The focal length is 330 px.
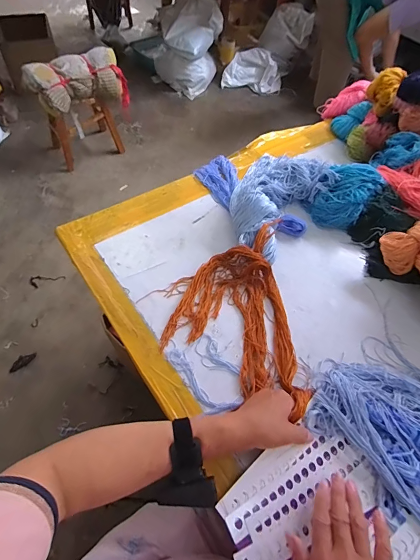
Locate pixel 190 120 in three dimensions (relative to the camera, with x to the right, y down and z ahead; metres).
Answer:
(-0.125, -1.010, 2.097)

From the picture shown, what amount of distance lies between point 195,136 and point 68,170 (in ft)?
2.528

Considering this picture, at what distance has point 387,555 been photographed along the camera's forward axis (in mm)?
359

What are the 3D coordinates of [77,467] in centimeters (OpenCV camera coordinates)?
(-13.7, 19.5, 34.4)

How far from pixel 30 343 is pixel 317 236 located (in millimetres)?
1094

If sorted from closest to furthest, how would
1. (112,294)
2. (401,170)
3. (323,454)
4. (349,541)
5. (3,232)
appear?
(349,541) → (323,454) → (112,294) → (401,170) → (3,232)

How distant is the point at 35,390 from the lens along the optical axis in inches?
45.00

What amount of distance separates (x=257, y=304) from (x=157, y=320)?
0.181 metres

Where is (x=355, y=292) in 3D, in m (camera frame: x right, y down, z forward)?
(0.281, 0.024, 0.639)

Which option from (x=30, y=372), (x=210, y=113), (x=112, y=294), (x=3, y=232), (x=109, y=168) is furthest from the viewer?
(x=210, y=113)

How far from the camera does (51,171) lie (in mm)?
1744

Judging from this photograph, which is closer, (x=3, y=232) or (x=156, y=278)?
(x=156, y=278)

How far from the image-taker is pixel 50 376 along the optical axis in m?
1.171

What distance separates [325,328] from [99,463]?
1.365 feet

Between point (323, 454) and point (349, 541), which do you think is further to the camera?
point (323, 454)

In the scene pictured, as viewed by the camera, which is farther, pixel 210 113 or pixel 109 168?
pixel 210 113

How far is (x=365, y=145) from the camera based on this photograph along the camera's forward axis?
84.2cm

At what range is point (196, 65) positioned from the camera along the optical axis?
221.8 centimetres

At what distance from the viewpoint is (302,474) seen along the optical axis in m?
0.440

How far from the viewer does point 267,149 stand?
0.880 metres

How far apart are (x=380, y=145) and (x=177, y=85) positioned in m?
1.888

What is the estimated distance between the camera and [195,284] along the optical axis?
61.3 cm

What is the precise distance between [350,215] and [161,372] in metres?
0.496
